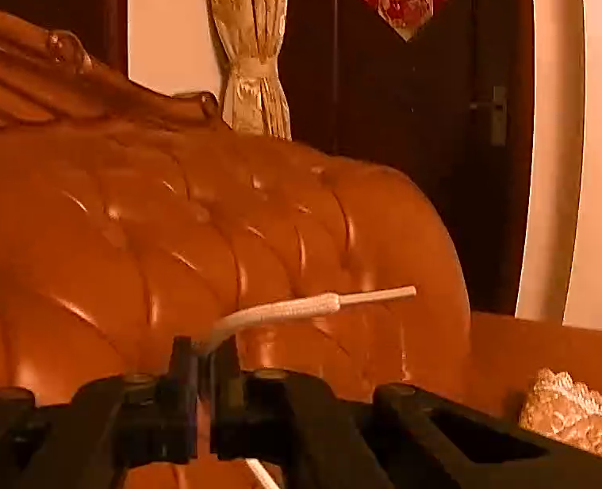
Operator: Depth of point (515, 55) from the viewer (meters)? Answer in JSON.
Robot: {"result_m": 1.74}
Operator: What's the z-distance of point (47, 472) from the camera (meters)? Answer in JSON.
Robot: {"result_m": 0.07}
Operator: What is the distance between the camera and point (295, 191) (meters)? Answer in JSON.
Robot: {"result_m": 0.57}
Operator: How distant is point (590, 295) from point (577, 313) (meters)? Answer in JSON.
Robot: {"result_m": 0.07}
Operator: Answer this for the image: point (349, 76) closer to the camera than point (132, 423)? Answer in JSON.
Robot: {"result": false}
